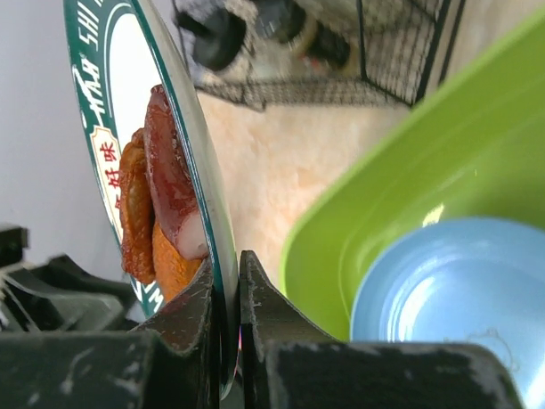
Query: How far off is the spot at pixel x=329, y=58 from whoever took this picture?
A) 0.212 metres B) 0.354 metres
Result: B
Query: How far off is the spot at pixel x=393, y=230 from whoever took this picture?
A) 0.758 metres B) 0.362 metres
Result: B
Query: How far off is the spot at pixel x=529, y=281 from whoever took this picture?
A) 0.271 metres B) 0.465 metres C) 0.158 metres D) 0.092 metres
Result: A
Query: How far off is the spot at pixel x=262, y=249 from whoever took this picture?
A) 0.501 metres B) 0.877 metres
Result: A
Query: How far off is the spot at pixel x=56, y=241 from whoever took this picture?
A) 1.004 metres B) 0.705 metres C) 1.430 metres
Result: B
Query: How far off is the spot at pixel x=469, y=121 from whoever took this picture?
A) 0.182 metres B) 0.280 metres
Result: B
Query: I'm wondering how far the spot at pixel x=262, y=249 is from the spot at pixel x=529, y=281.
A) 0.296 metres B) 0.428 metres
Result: A
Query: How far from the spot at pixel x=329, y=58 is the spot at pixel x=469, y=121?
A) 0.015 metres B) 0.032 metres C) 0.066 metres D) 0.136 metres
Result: D
